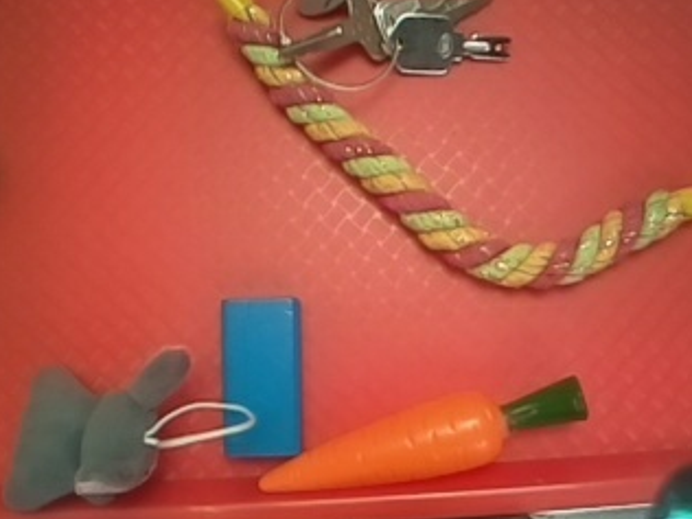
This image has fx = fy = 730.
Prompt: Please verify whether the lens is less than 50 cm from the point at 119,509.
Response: Yes.

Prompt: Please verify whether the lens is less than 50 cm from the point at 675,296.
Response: Yes.

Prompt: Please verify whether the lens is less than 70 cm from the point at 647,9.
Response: Yes.

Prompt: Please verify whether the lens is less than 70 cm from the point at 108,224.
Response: Yes.

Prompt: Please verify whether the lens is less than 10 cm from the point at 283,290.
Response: No.

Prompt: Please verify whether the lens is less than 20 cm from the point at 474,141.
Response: No.

